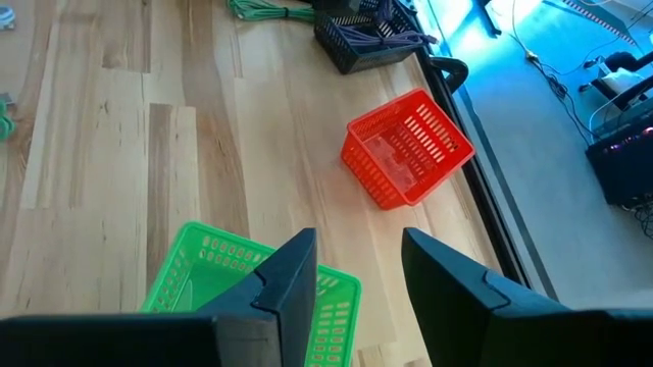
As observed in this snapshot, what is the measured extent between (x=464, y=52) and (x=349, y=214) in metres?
2.532

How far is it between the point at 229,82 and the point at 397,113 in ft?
0.712

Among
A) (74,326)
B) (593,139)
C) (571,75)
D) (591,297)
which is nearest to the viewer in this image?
(74,326)

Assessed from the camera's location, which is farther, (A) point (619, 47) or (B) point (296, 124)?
(A) point (619, 47)

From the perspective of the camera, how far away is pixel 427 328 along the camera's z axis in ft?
0.278

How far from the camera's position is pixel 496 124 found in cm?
221.5

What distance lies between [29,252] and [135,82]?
7.28 inches

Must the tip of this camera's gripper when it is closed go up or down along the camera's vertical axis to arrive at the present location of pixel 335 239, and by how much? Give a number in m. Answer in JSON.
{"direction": "down", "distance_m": 0.040}

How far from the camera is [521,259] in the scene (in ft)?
1.434

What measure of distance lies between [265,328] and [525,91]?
3063 millimetres

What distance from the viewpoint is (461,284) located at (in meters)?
0.067

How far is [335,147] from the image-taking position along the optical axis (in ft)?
1.347

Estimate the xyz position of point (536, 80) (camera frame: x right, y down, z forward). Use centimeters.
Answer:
(170.5, -87.4, 273.7)

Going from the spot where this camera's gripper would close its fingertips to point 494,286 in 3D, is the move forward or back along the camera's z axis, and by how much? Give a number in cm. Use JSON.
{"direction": "back", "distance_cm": 4.3}

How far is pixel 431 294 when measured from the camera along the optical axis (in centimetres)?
8.1

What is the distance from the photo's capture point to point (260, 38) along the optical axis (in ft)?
1.449

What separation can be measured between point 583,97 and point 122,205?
11.918 feet

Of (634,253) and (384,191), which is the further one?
(634,253)

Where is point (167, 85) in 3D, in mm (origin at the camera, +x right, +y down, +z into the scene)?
(-177, -107, 353)

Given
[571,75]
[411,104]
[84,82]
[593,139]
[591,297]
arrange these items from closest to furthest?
1. [84,82]
2. [411,104]
3. [591,297]
4. [593,139]
5. [571,75]

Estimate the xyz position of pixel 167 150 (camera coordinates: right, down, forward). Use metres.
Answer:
(-0.161, -0.033, 0.322)

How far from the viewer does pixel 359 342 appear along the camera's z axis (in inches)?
12.47

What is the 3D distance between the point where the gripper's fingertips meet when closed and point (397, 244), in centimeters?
28.9

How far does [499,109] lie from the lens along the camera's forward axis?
2320 millimetres

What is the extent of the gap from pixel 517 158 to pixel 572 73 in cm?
159.0

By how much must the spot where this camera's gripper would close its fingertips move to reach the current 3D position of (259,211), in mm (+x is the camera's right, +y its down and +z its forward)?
(-83, 9, 224)

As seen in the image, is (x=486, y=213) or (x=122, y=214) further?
(x=486, y=213)
